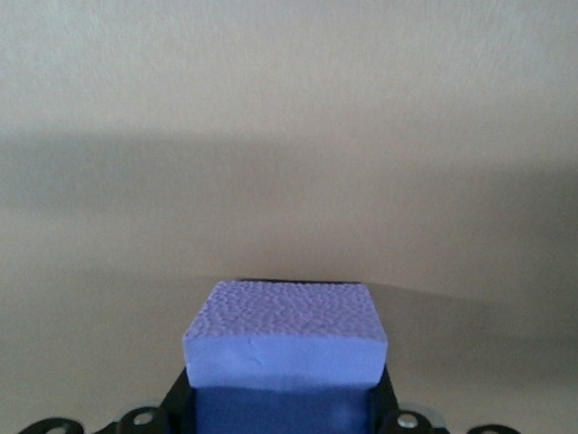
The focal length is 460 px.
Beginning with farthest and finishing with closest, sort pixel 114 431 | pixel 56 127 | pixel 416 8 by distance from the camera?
pixel 56 127
pixel 416 8
pixel 114 431

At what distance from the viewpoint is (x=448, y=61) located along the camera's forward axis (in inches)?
6.34

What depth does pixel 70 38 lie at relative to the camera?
0.175m

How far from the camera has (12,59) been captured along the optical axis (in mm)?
180

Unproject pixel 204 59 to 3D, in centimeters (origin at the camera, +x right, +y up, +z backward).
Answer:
(-3.1, 5.8, -17.1)

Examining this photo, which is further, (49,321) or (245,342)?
(49,321)

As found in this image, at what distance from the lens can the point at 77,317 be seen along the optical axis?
20.5cm

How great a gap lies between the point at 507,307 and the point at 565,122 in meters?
0.075

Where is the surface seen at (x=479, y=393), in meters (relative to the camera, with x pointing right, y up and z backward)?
(0.082, -0.076, -0.192)

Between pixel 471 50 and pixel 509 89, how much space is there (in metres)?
0.020

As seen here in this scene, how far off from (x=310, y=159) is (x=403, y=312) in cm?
7.3

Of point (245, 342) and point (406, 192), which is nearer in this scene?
point (245, 342)

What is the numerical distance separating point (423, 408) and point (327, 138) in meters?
0.120

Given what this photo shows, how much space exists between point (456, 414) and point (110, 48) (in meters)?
0.205

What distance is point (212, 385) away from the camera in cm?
13.1

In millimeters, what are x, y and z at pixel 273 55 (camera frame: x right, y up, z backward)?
(-6, 59, -168)

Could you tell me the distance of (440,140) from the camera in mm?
168

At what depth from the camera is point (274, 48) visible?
0.548 ft

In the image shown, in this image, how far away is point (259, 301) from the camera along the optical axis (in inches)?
6.13

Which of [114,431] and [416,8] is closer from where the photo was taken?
[114,431]

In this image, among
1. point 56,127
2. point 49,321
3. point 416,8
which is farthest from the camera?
point 49,321

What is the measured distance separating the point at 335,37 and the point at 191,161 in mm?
72

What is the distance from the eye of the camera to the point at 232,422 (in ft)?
0.434
